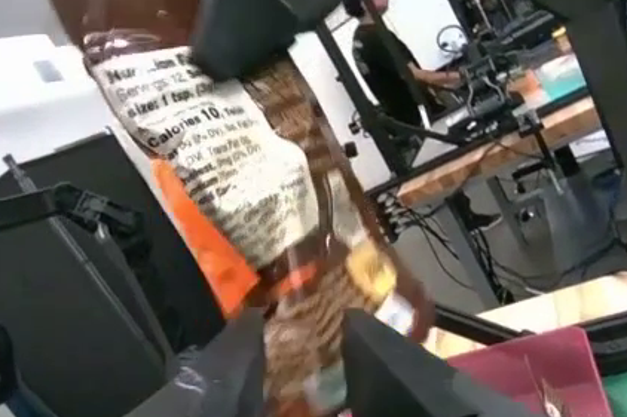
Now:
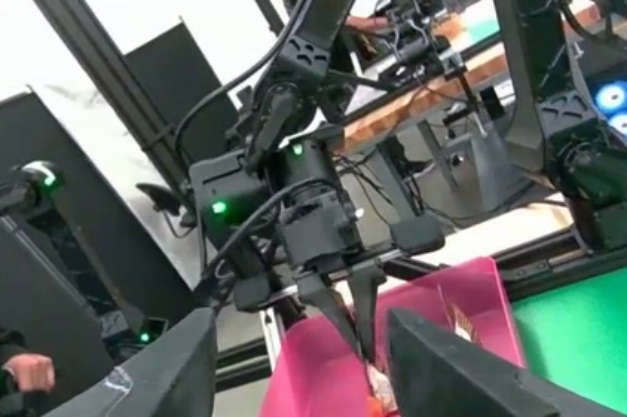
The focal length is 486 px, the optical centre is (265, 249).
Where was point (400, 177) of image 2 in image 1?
[467, 231]
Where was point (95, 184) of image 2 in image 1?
[162, 222]
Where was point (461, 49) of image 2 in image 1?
[537, 106]
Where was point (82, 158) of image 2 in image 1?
[152, 199]
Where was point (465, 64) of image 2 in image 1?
[542, 121]
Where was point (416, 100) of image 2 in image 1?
[488, 155]
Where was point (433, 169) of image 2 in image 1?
[500, 224]
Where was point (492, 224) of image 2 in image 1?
[577, 291]
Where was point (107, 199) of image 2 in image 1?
[172, 237]
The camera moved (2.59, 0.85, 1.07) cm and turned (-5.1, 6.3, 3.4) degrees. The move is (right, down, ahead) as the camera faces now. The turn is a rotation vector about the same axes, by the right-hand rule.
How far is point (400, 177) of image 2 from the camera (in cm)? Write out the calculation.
In image 1: (467, 231)
Lens distortion: small
Corrected for the turn = (467, 231) rotated by (5.1, -6.3, -3.4) degrees = (406, 179)
Parallax in x = 406 - 400 = 6 px, too small to triangulate
Depth ~ 163.2 cm
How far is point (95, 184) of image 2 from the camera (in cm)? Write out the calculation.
In image 1: (162, 222)
Lens distortion: small
Corrected for the turn = (162, 222) rotated by (5.1, -6.3, -3.4) degrees = (101, 185)
Parallax in x = 101 - 95 = 6 px, too small to triangulate
Depth ~ 291.0 cm
